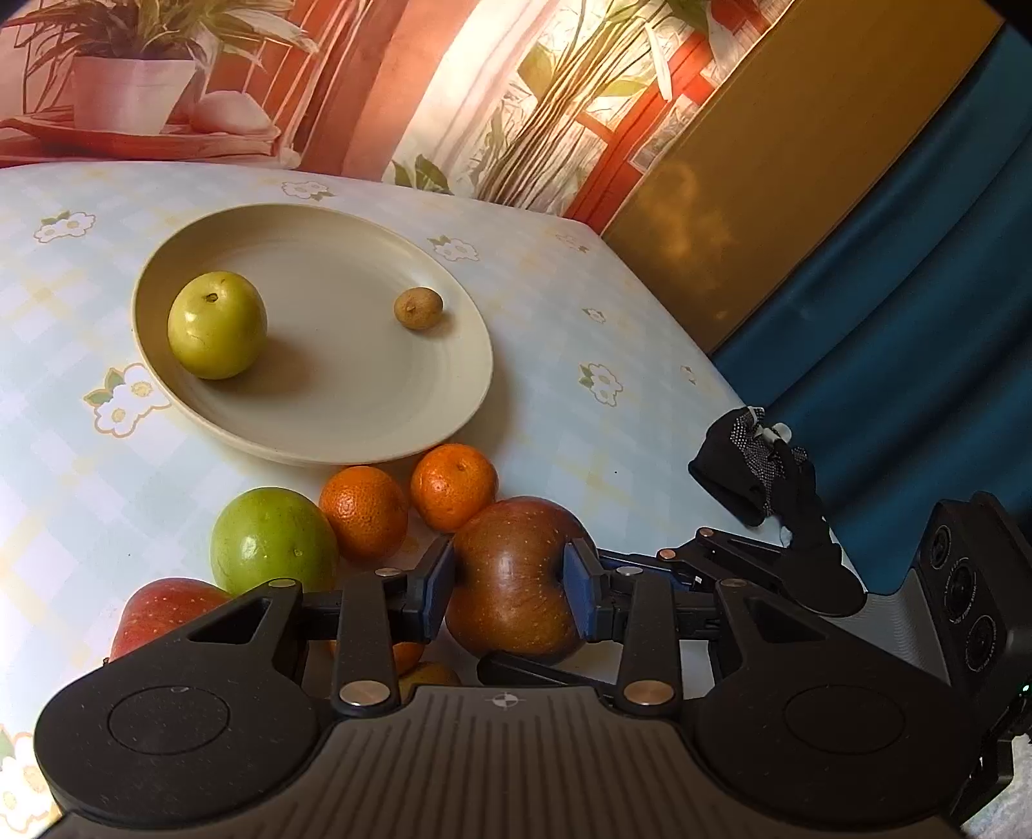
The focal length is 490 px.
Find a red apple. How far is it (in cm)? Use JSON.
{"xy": [513, 581], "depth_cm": 14.4}
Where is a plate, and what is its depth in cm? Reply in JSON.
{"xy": [452, 388], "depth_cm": 25.3}
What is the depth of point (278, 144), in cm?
40.2
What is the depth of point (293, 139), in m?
0.408
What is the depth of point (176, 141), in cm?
32.8
